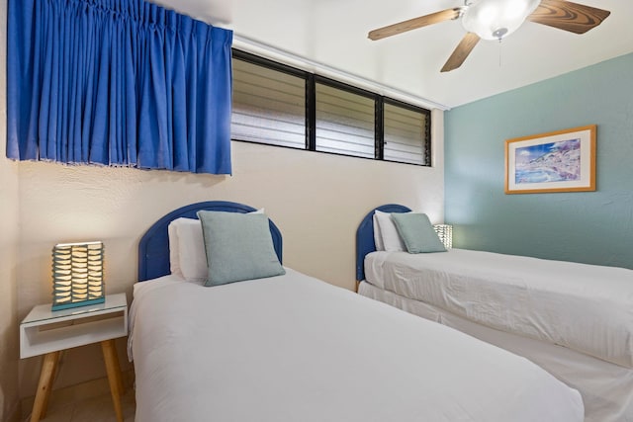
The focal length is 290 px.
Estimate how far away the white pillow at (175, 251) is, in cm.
180.2
